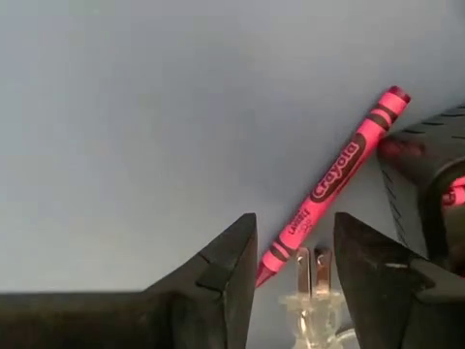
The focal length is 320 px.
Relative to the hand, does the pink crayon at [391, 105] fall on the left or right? right
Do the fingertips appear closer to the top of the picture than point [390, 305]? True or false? true
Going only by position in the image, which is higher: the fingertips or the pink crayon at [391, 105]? the pink crayon at [391, 105]
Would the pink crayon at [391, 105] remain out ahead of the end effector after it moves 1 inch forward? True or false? false
